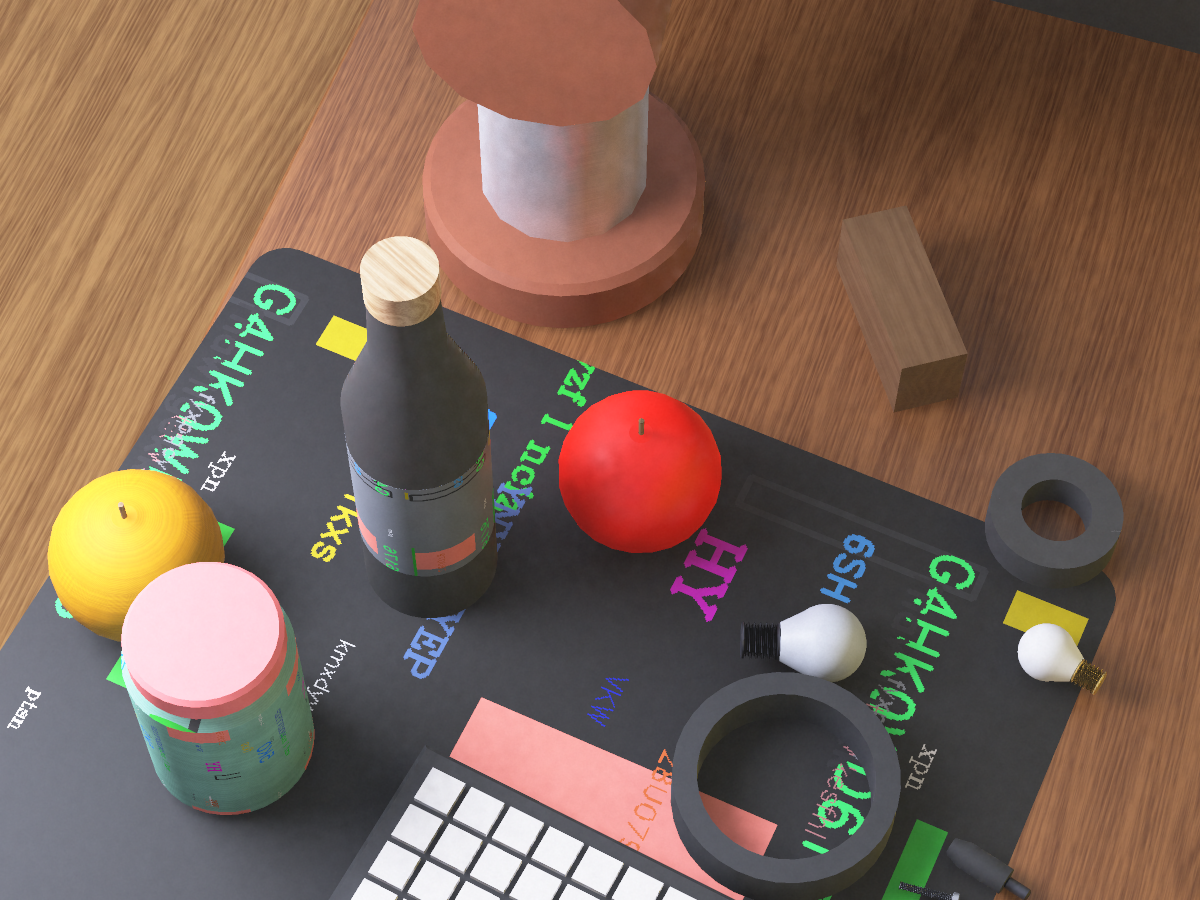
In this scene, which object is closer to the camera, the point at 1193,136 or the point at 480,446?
the point at 480,446

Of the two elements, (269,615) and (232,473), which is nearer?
(269,615)

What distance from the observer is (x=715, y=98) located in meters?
1.33

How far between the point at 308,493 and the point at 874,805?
0.30m

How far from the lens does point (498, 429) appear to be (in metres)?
1.23

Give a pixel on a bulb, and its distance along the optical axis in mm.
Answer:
[811, 642], 1141 mm

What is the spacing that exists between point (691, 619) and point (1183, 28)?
416mm

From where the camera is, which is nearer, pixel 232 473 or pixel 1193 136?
pixel 232 473

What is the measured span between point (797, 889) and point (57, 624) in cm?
35.1

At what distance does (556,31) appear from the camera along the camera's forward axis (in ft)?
3.56

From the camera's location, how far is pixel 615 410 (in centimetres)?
116.2

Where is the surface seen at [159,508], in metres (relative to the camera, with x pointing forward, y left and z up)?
(1.131, 0.189, -0.025)

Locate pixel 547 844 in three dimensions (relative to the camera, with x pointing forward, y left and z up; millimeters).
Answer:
(1107, 22, -166)

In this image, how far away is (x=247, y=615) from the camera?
1.06 meters

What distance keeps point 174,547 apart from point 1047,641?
1.245ft

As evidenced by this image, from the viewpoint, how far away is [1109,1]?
4.390ft

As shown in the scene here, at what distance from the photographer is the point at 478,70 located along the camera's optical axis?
111.8 cm

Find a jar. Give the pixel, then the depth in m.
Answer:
[217, 687], 1.042 m

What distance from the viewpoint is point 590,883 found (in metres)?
1.10
